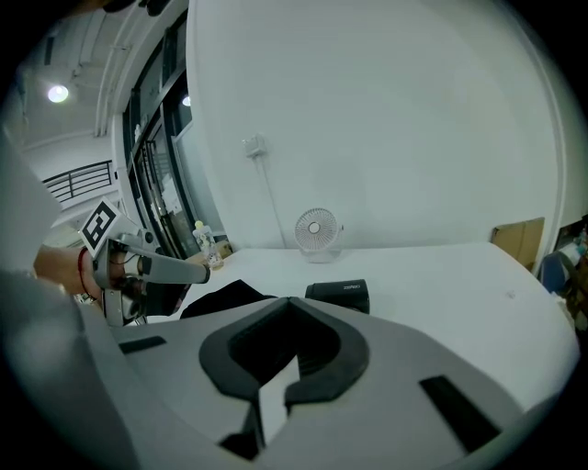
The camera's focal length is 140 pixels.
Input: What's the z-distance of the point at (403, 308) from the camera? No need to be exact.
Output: 8 in
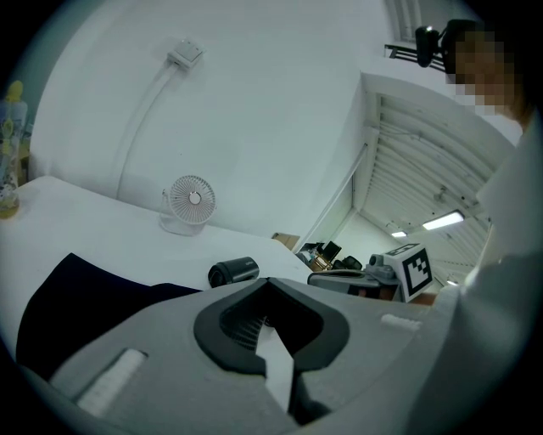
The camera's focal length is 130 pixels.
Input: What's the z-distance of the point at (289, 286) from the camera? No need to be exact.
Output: 3 in
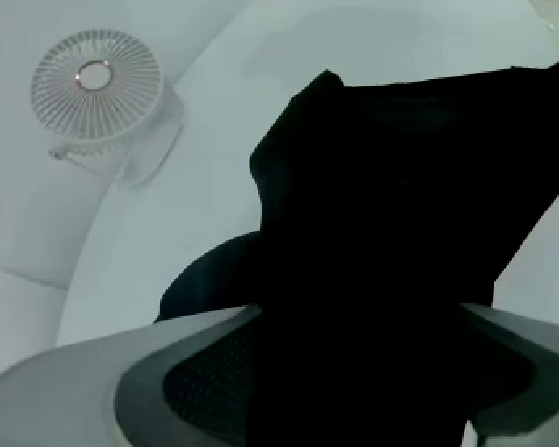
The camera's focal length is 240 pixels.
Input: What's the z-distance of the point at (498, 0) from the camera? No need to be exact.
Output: 8 in
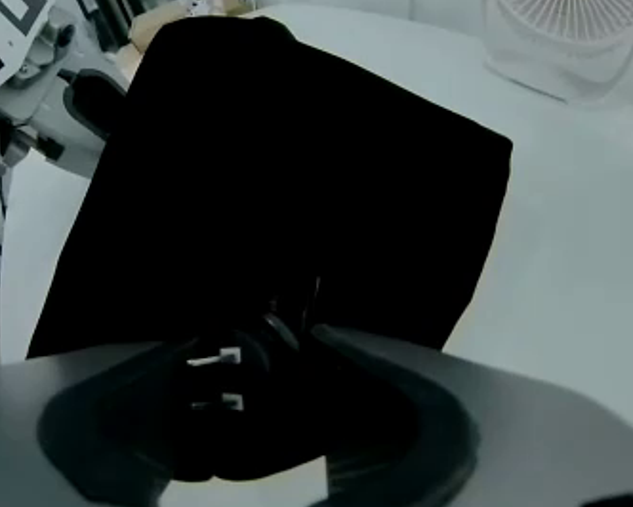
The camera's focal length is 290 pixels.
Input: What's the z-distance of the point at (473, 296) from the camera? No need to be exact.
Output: 6 in
